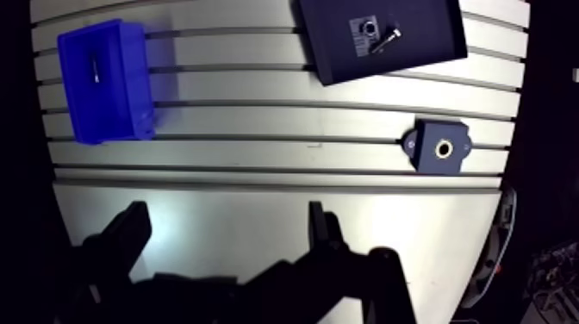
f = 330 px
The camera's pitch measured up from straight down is 22°.
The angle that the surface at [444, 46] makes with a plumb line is 90°.
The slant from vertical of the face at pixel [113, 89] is 86°.
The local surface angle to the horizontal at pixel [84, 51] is 89°.
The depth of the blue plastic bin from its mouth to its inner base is 8 cm.
